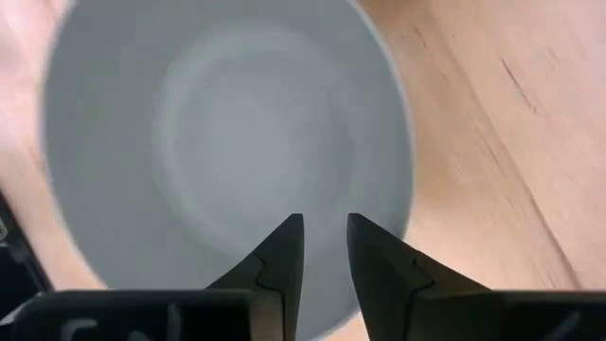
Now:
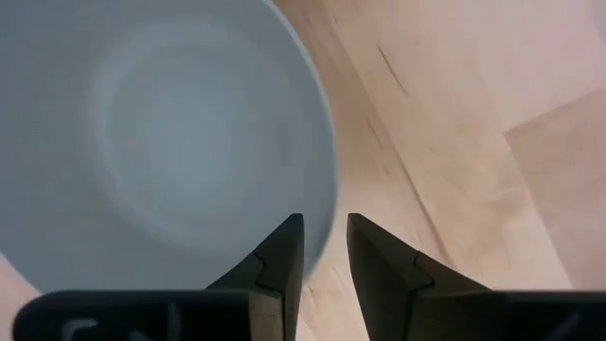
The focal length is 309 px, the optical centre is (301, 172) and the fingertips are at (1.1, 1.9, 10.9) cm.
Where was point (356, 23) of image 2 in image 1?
[476, 38]
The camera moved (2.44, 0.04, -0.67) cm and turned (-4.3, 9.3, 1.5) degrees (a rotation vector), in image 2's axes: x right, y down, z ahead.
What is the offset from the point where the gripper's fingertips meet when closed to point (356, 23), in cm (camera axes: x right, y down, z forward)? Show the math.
Same point in image 1: (476, 38)
Lens distortion: small
Without the rotation = (476, 38) rotated by (4.3, -9.3, -1.5) degrees = (416, 17)
Disparity in x = 416 − 356 = 60 px
Pixels from centre = 416 − 301 = 115 px
Depth = (focal length × move right − pixels from centre × move ahead) / disparity = (309 × 2.44 − 115 × (-0.67)) / 60 = (753.96 − (-77.05)) / 60 = 831.01 / 60 = 13.9 cm
Right of the camera = (x − centre x) × depth / focal length = (356 − 301) × 13.9 / 309 = 2.5 cm
Down from the camera = (y − centre y) × depth / focal length = (23 − 172) × 13.9 / 309 = -6.7 cm
From the fingertips = (right, down, depth) − fingertips = (2.5, -6.7, 13.9) − (1.1, 1.9, 10.9) = (1.4, -8.6, 3.0) cm
Is that point where the fingertips would close? no
